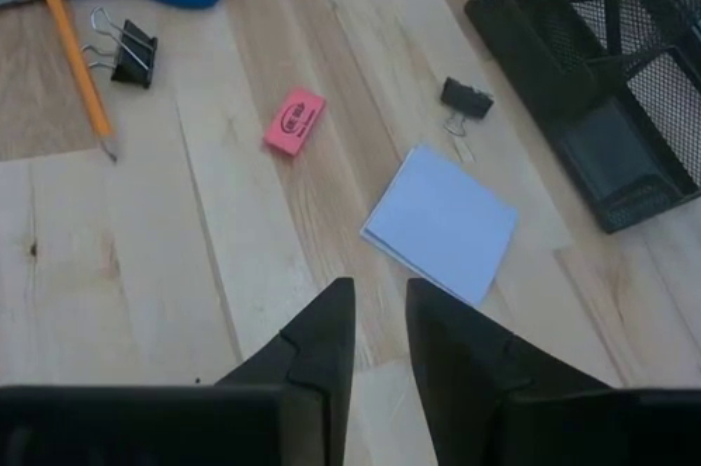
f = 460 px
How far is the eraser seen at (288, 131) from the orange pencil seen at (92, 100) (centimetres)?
10.4 centimetres

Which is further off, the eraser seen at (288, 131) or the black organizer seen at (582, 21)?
the black organizer

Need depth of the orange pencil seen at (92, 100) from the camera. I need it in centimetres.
23.8 centimetres

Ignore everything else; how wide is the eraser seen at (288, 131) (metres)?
0.022 metres

